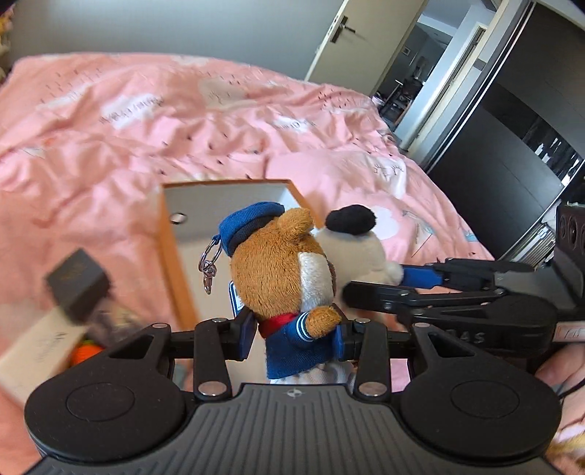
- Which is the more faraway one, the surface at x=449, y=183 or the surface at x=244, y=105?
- the surface at x=449, y=183
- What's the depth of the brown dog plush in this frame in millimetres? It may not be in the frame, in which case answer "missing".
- 129 mm
